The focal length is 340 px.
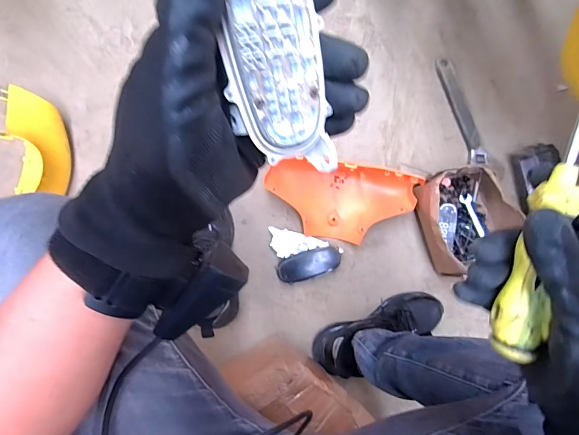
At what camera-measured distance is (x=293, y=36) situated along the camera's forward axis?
0.17 m

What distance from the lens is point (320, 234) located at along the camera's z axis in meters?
0.68

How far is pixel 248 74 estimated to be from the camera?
0.17 m

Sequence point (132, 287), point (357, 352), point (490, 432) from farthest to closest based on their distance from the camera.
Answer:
point (357, 352)
point (490, 432)
point (132, 287)

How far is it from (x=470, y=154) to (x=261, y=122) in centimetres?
69.5

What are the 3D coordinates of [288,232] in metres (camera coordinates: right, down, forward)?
(-0.002, 0.030, 0.695)

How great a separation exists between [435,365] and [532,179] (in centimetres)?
47.2

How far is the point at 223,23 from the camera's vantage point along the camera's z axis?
0.523 ft

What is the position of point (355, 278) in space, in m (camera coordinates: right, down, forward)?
(0.141, 0.130, 0.717)

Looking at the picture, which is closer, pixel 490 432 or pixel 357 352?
pixel 490 432

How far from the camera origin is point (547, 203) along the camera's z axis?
0.20 meters

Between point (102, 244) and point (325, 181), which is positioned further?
point (325, 181)

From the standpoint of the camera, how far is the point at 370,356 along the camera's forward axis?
0.55m

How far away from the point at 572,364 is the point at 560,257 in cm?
5.5

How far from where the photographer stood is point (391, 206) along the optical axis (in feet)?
2.25

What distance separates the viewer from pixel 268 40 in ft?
0.54

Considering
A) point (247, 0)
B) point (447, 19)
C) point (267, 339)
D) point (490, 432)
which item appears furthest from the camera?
point (447, 19)

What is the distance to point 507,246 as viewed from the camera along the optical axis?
0.22 meters

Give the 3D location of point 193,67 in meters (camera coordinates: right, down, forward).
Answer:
(-0.040, -0.062, 0.141)

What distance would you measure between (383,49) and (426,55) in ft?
0.31

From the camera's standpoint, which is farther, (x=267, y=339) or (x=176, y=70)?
(x=267, y=339)

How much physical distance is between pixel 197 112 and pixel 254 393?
456 millimetres

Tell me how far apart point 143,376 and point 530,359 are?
285 millimetres
